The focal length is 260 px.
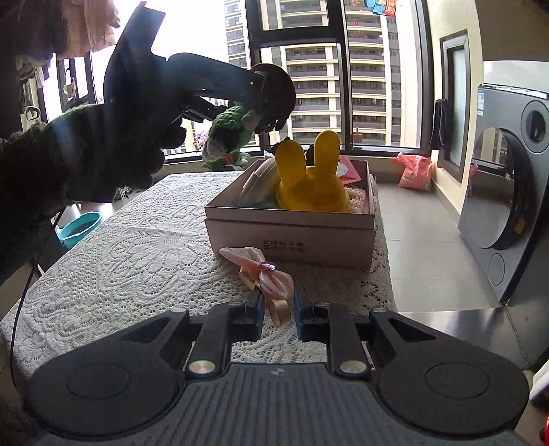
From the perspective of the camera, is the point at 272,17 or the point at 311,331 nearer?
the point at 311,331

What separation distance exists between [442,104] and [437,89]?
0.224 meters

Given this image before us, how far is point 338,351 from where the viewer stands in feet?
0.219

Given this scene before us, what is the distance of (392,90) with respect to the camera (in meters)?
1.621

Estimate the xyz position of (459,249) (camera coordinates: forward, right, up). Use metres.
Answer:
(1.082, 0.948, -0.096)

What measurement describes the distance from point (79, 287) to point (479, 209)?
4.504 ft

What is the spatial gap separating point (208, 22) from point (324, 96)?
1191 mm

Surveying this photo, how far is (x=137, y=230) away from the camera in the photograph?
16.26 inches

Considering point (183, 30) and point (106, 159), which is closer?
point (106, 159)

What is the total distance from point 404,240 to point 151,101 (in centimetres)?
131.2

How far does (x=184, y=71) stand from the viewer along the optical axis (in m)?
0.162

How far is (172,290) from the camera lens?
0.277 metres

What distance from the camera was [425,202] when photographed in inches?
60.50

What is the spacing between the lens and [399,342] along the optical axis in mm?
66

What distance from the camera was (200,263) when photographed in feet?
1.034

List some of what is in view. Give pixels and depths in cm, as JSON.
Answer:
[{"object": "shiny peach-pink ribbon bow", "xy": [264, 274], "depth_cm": 14.6}, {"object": "yellow rabbit-shaped soft toy", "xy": [312, 182], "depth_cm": 28.8}, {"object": "desk", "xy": [130, 247], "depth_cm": 36.9}, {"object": "open pinkish-brown cardboard box", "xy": [291, 233], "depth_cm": 27.6}]

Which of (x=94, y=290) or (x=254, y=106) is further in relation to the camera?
(x=94, y=290)

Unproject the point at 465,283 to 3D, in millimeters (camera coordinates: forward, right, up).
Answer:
(885, 830, -232)
